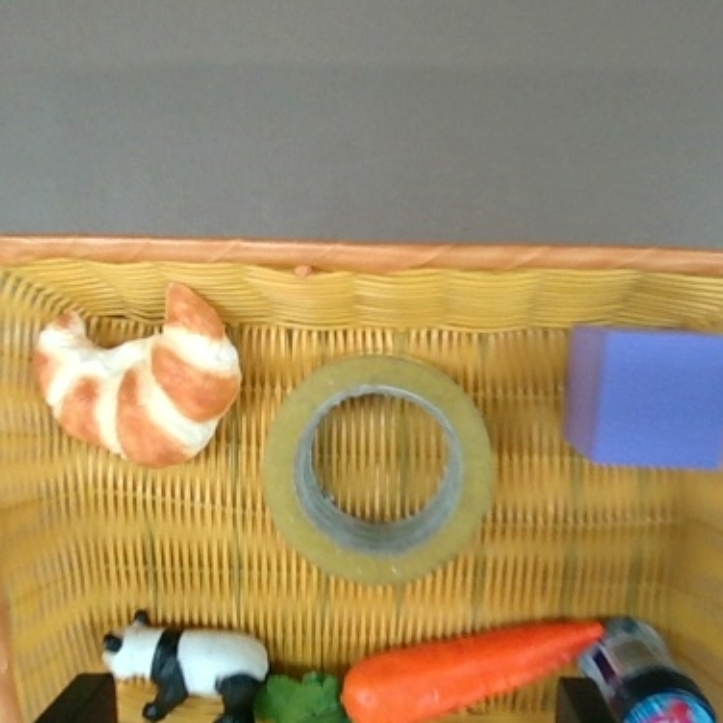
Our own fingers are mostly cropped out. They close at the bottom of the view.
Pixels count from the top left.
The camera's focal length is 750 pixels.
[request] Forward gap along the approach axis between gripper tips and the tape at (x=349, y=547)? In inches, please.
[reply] 7.8 inches
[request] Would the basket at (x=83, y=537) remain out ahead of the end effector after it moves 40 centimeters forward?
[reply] No
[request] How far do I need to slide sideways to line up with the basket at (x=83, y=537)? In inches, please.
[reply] Left 6.1 inches
